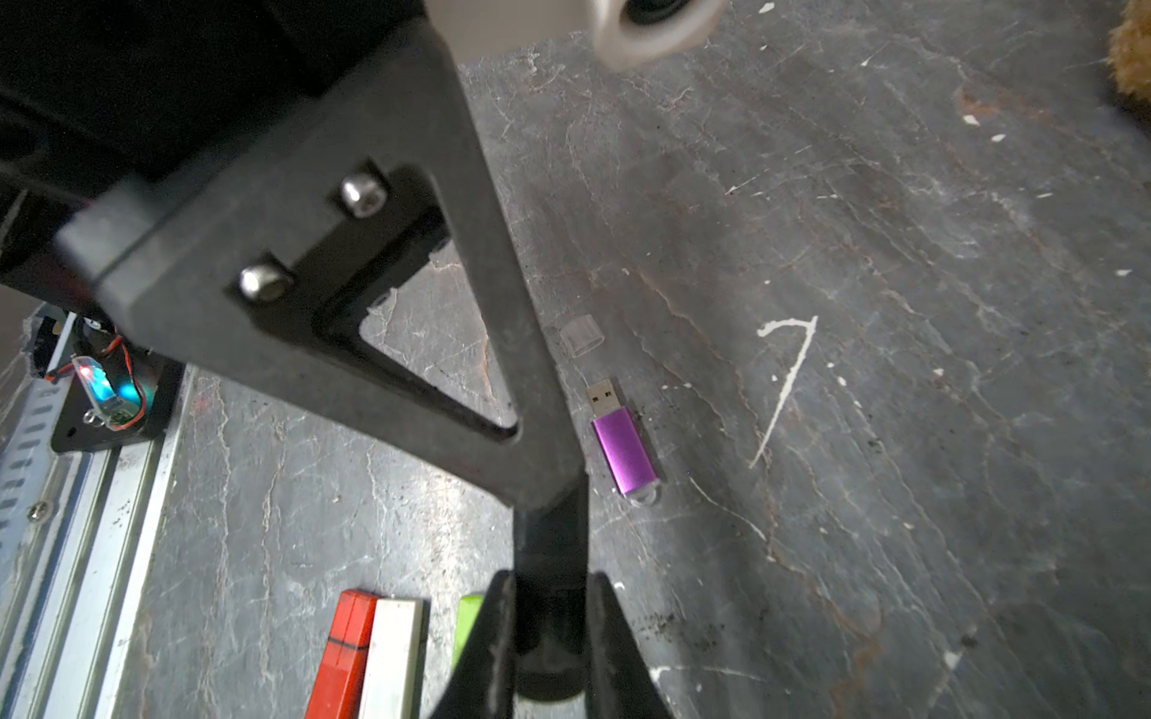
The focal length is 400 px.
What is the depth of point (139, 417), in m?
0.217
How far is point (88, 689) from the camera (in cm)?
18.6
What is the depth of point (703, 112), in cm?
23.1
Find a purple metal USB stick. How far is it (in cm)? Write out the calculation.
Pixel: (613, 423)
Edges: (596, 384), (640, 489)
Apparent size = √((640 − 596)² + (489 − 384)²) = 114 px
True size ≈ 4.6 cm
Distance from the camera = focal length × true size ÷ apparent size = 400 × 4.6 ÷ 114 = 16.1 cm
